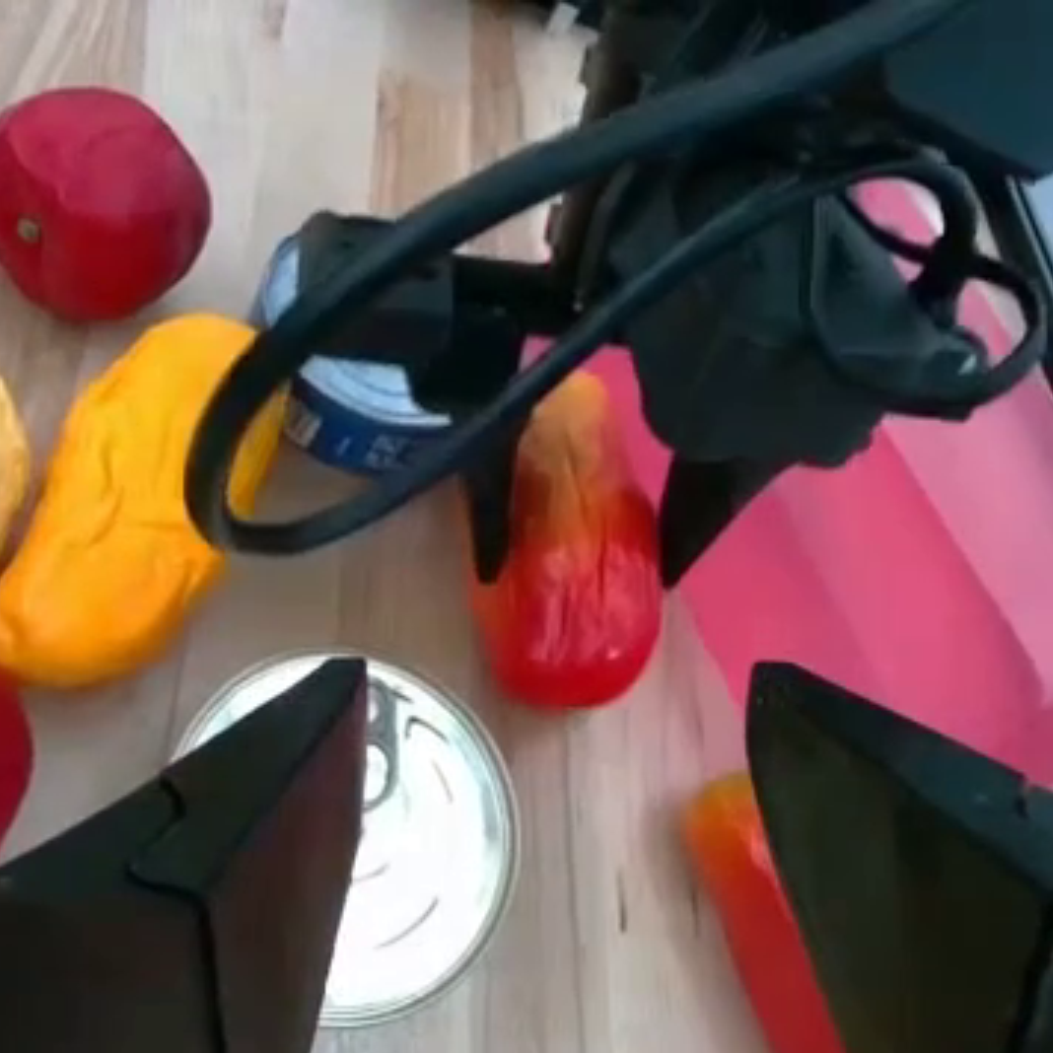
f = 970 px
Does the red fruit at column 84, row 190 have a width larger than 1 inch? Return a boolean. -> True
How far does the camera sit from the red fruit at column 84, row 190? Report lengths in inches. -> About 10.3 inches
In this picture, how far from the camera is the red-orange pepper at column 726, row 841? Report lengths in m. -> About 0.280 metres
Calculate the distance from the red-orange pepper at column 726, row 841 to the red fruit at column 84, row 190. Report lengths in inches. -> About 10.1 inches
